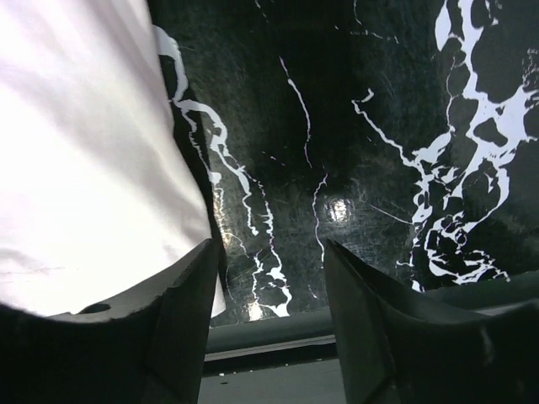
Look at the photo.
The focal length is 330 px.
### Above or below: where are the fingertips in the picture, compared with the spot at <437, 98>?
Below.

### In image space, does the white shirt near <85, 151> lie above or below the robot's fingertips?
Above.

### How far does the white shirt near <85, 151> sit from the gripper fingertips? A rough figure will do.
Around 0.10 m.

